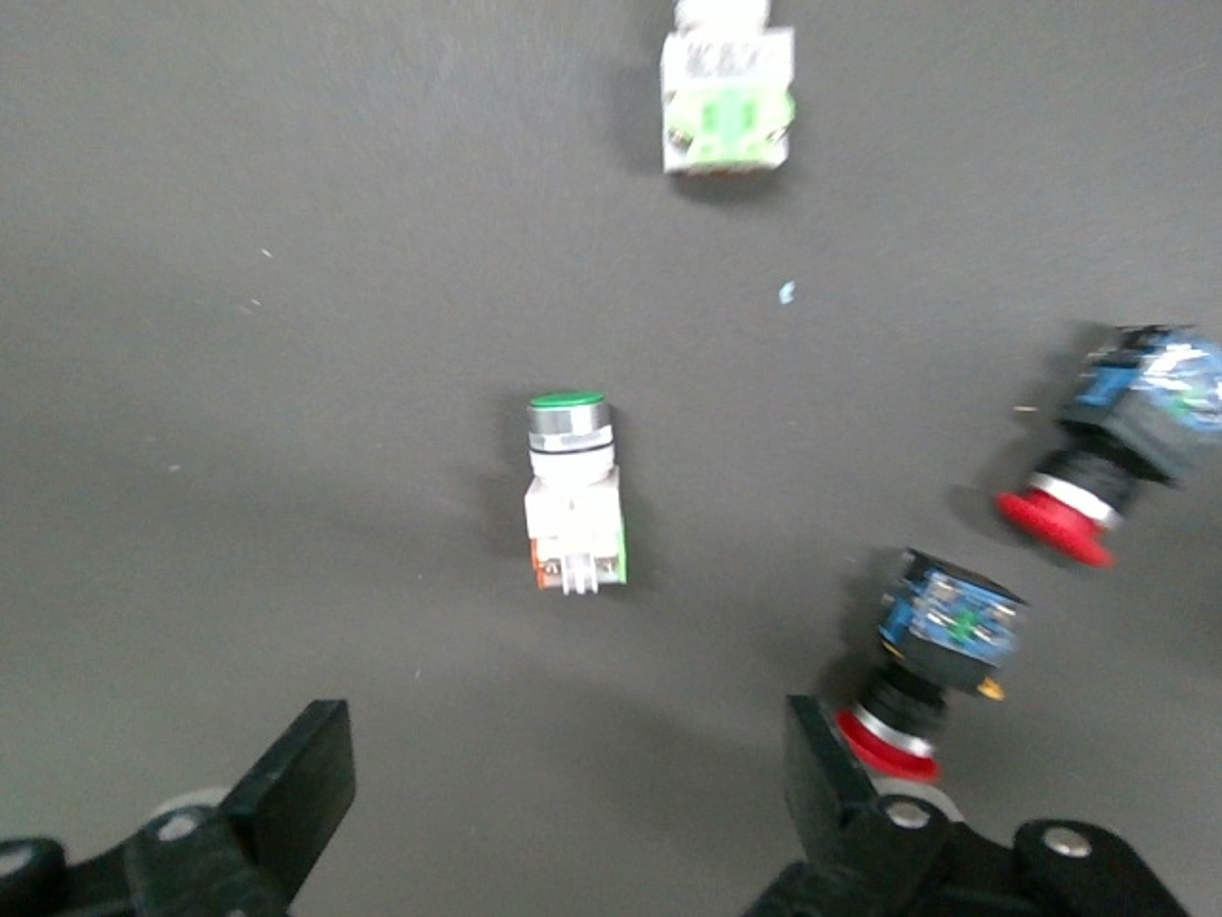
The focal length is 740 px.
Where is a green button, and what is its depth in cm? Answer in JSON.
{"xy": [575, 493], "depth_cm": 23.7}
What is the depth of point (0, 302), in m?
0.257
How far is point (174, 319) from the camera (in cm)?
25.8
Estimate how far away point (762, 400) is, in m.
0.263
